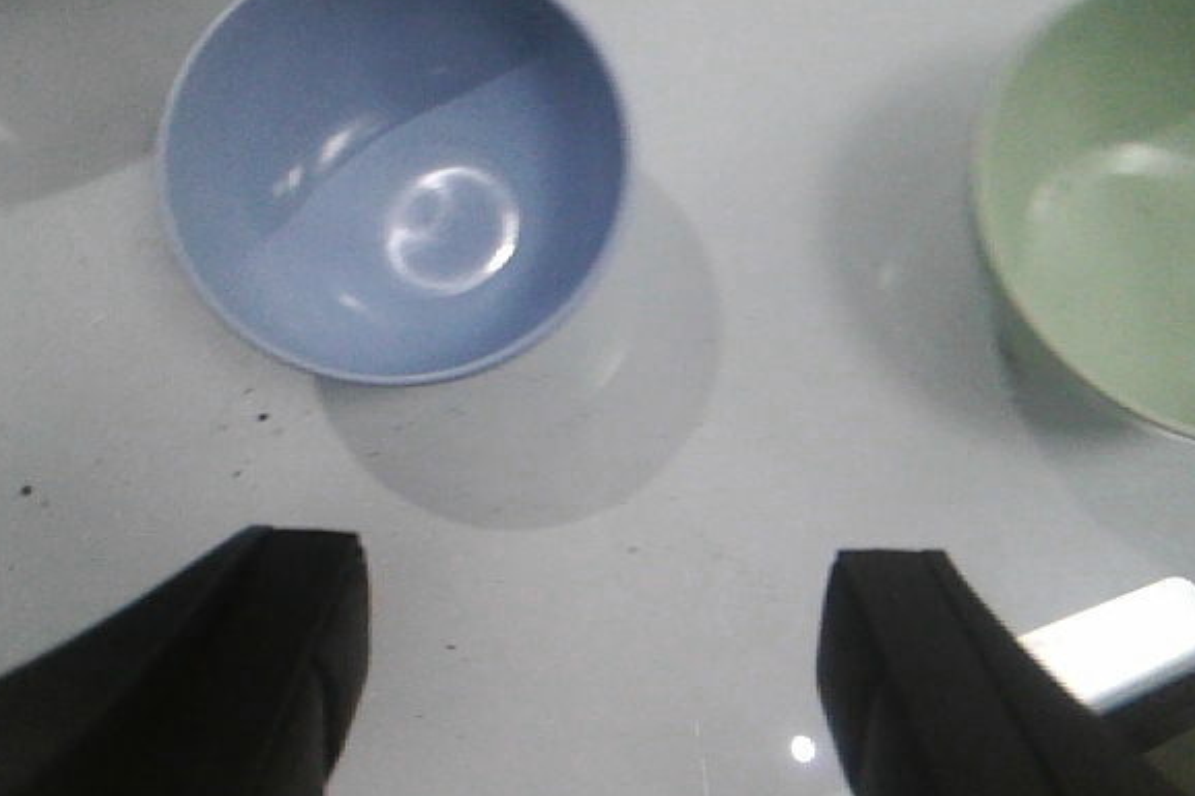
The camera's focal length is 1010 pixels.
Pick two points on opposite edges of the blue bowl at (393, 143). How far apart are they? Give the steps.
Real size ≈ 13.0 cm
Edge pixels: (162, 165), (623, 165)
Size in pixels = 623 - 162 = 461 px
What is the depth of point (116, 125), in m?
0.36
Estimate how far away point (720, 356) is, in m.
0.33
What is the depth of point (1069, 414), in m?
0.32
